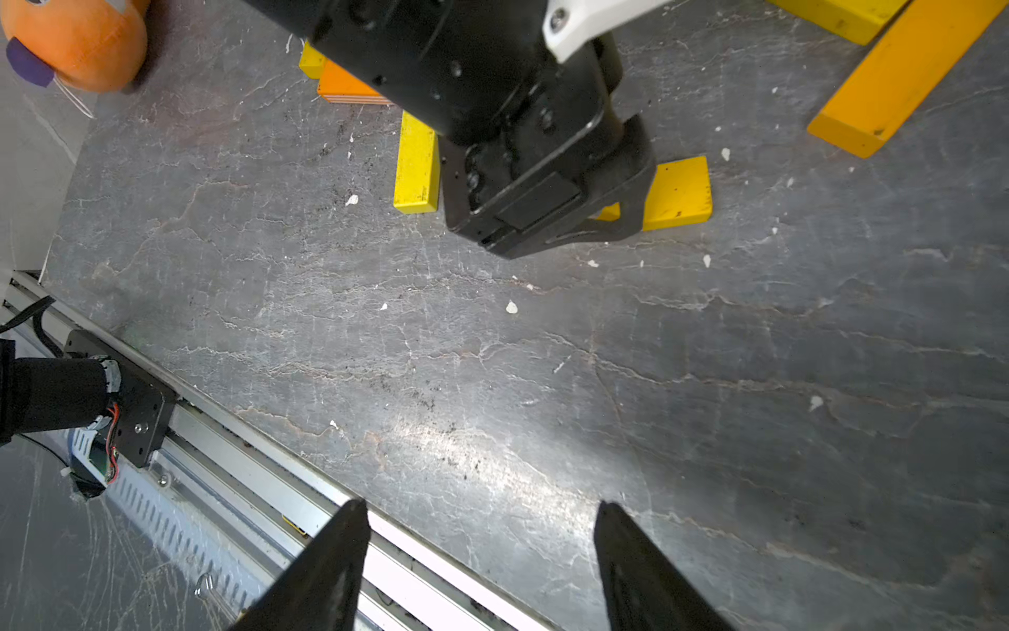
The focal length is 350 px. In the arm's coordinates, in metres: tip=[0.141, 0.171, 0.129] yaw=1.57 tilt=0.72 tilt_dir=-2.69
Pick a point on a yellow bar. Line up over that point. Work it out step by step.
Yellow bar: pixel (678, 204)
Spot straight below the gripper: (561, 444)
Error right in the picture ~ 0.068 m
Error up in the picture ~ 0.121 m
Picture right, in the arm's axes = (cos(yaw), sin(yaw)) = (cos(1.57), sin(1.57)) = (0.001, 1.000)
Picture up, in the arm's axes = (-sin(yaw), cos(yaw)) = (-1.000, 0.001)
Move = error right * picture right + error up * picture up = 0.068 * (0.001, 1.000) + 0.121 * (-1.000, 0.001) = (-0.121, 0.068) m
Target = tip + move = (0.141, 0.171) + (-0.121, 0.068) = (0.020, 0.239) m
Distance to move = sqrt((-0.121)**2 + 0.068**2) = 0.139 m
Already lined up (within 0.02 m)? 0.139 >= 0.02, so no
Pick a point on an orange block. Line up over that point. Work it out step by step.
Orange block: pixel (341, 88)
Spot straight below the gripper: (561, 444)
Error right in the picture ~ -0.166 m
Error up in the picture ~ 0.252 m
Picture right, in the arm's axes = (cos(yaw), sin(yaw)) = (cos(1.57), sin(1.57)) = (0.001, 1.000)
Picture up, in the arm's axes = (-sin(yaw), cos(yaw)) = (-1.000, 0.001)
Move = error right * picture right + error up * picture up = -0.166 * (0.001, 1.000) + 0.252 * (-1.000, 0.001) = (-0.252, -0.166) m
Target = tip + move = (0.141, 0.171) + (-0.252, -0.166) = (-0.111, 0.005) m
Distance to move = sqrt((-0.252)**2 + (-0.166)**2) = 0.302 m
Already lined up (within 0.02 m)? 0.302 >= 0.02, so no
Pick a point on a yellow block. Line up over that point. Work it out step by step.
Yellow block: pixel (867, 114)
Spot straight below the gripper: (561, 444)
Error right in the picture ~ 0.147 m
Error up in the picture ~ 0.148 m
Picture right, in the arm's axes = (cos(yaw), sin(yaw)) = (cos(1.57), sin(1.57)) = (0.001, 1.000)
Picture up, in the arm's axes = (-sin(yaw), cos(yaw)) = (-1.000, 0.001)
Move = error right * picture right + error up * picture up = 0.147 * (0.001, 1.000) + 0.148 * (-1.000, 0.001) = (-0.148, 0.147) m
Target = tip + move = (0.141, 0.171) + (-0.148, 0.147) = (-0.007, 0.318) m
Distance to move = sqrt((-0.148)**2 + 0.147**2) = 0.209 m
Already lined up (within 0.02 m)? 0.209 >= 0.02, so no
